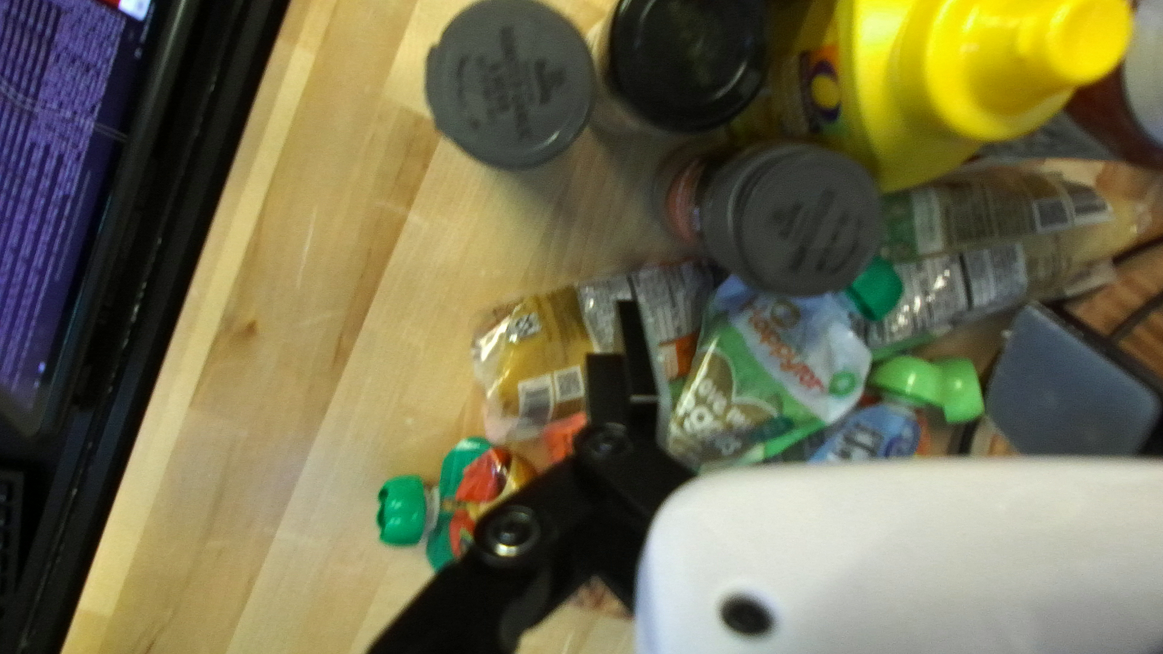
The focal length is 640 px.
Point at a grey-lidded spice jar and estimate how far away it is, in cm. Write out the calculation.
Pixel: (773, 205)
Edges: (768, 144), (771, 290)
Span in pixels = √((771 − 768)² + (290 − 144)²) = 146 px
Real span ≈ 4.1 cm
Distance = focal length × real span ÷ span in pixels = 640 × 4.1 ÷ 146 = 18.0 cm
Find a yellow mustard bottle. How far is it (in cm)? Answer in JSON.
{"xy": [910, 80], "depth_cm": 15.3}
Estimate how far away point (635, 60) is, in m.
0.165
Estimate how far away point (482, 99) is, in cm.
15.9
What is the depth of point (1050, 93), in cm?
13.6
